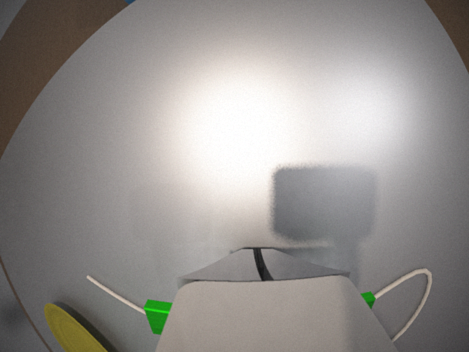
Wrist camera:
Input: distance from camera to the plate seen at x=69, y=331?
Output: 16.9 cm
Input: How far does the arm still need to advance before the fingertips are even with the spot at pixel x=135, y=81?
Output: 3.2 cm
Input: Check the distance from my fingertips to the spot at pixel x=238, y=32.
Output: 13.6 cm
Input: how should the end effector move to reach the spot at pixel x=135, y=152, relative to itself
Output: 7.8 cm left, then 5.8 cm up, then 2.5 cm forward
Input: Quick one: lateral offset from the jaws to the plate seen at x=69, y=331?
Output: 23.2 cm left
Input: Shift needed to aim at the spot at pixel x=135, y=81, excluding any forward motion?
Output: 8.0 cm left, then 10.8 cm up
